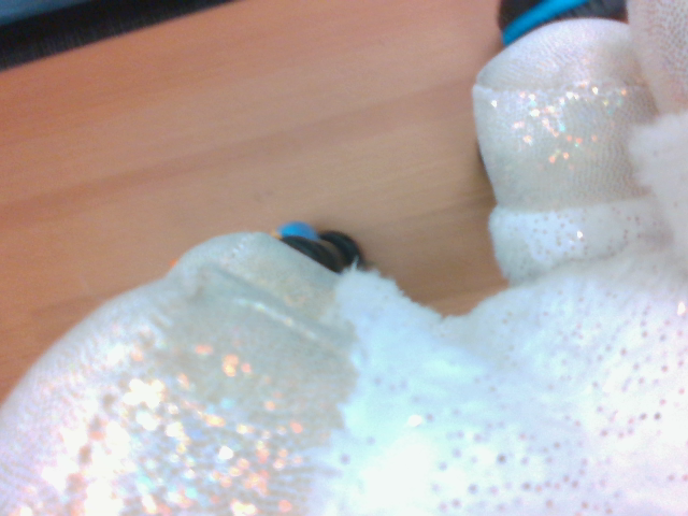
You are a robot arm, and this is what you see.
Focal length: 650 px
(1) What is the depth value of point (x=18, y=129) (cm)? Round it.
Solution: 35 centimeters.
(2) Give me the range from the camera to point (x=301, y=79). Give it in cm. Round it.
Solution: 33 centimeters.
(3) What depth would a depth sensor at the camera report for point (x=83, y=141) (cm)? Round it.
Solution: 34 centimeters.
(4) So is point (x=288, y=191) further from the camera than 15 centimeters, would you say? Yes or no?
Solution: Yes.
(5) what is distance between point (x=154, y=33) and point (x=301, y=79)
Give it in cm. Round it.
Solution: 8 centimeters.
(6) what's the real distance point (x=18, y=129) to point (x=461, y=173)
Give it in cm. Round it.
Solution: 23 centimeters.
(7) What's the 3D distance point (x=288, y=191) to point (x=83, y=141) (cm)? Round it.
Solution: 11 centimeters.
